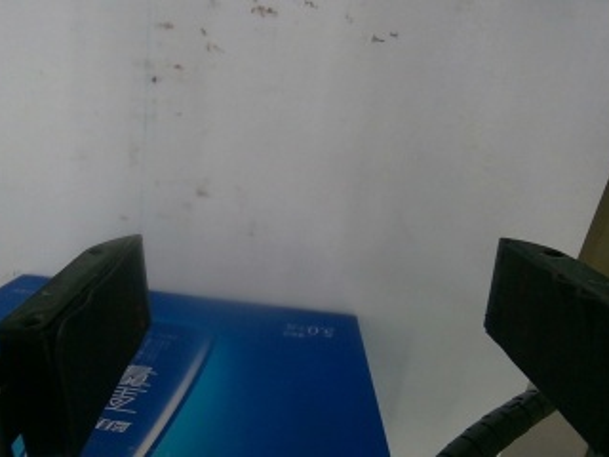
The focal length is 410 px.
<question>How far back from the lens is the spot at (236, 158)? In mm, please.</question>
<answer>264</answer>
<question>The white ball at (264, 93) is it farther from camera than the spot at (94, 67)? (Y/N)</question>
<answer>can't see any white ball</answer>
<question>How far is the spot at (176, 381) from where the picture was taken? In mm, please.</question>
<answer>207</answer>
<question>For the log: distance between the spot at (288, 364) and the box at (263, 391)? In mm, please.</question>
<answer>27</answer>
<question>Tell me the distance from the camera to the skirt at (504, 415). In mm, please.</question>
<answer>not in the image</answer>
